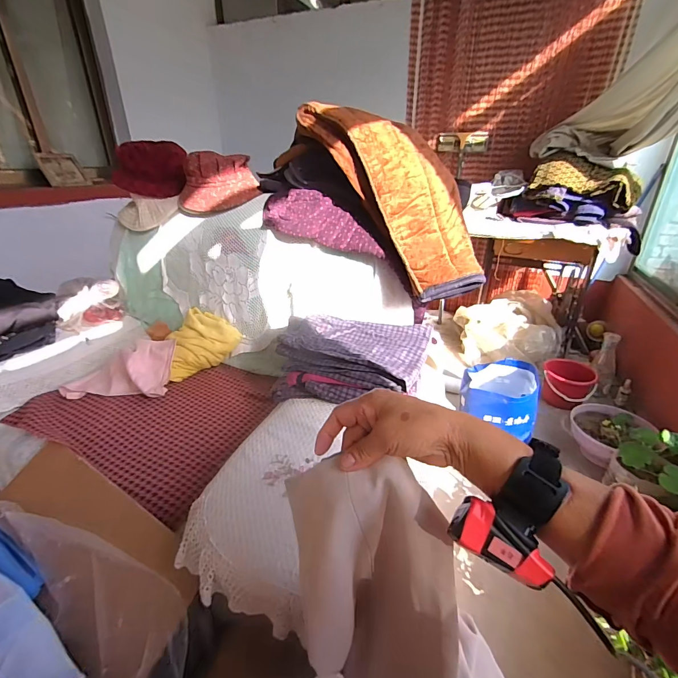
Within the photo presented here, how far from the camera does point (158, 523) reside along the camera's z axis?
0.633 metres

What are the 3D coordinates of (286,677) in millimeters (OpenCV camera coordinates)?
(-73, 477, 502)

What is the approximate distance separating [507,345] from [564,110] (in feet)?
4.900

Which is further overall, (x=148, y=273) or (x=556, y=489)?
(x=148, y=273)

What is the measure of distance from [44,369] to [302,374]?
78.3 cm

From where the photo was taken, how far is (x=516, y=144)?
2.275m

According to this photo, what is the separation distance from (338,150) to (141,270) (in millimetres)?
757

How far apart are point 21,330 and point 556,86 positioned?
2840 millimetres

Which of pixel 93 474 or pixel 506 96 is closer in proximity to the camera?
pixel 93 474

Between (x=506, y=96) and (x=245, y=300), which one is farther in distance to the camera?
(x=506, y=96)

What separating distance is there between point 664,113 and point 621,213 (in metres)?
0.409

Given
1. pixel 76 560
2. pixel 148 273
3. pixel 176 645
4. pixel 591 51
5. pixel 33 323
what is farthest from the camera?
pixel 591 51

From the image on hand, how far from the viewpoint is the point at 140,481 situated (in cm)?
70.9

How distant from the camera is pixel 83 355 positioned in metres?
1.091

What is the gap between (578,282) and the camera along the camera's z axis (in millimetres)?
2050

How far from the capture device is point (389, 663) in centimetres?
36.3

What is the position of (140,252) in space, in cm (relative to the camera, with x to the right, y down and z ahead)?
(-64.4, -28.2, 115.6)

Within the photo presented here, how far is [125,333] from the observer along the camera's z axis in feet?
3.950

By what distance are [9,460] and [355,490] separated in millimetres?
903

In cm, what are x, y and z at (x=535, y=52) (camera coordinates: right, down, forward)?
(116.1, -168.8, 210.1)

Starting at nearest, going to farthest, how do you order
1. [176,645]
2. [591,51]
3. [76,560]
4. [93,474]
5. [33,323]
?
[176,645] → [76,560] → [93,474] → [33,323] → [591,51]

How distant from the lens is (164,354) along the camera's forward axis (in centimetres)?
101.6

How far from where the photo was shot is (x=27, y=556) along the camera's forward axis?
0.596 meters
